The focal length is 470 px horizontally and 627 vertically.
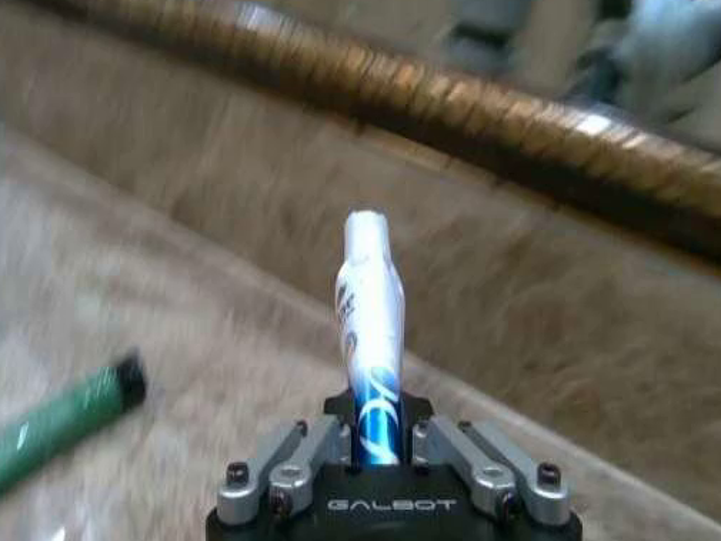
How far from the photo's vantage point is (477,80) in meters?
0.311

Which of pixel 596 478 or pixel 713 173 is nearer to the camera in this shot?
pixel 713 173

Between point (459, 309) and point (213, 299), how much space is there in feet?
0.692

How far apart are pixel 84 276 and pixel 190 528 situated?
0.231 metres

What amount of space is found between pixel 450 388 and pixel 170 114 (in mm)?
316

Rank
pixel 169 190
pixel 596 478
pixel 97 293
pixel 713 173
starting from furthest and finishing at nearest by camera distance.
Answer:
1. pixel 169 190
2. pixel 97 293
3. pixel 596 478
4. pixel 713 173

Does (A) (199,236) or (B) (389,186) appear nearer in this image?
(B) (389,186)

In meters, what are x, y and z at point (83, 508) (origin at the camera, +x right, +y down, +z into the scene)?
(-0.155, 0.100, 0.257)

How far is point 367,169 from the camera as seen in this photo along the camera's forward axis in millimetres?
361

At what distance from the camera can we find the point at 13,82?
1.738 feet

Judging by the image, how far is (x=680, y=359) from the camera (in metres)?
0.297

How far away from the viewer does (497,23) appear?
1052mm

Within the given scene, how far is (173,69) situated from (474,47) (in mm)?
804

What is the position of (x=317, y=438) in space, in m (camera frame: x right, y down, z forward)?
(-0.014, 0.041, 0.153)

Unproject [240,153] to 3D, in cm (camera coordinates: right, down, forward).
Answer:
(-10.7, -7.8, 41.1)

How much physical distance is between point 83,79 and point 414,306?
388 mm

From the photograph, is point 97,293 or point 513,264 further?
point 97,293

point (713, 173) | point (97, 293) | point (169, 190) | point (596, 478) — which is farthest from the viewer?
point (169, 190)

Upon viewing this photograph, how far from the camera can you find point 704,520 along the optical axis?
0.312 meters

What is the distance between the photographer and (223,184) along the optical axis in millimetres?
429

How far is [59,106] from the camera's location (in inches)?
19.88

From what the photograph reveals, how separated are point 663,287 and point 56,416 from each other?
375 mm

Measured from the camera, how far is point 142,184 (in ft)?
1.560
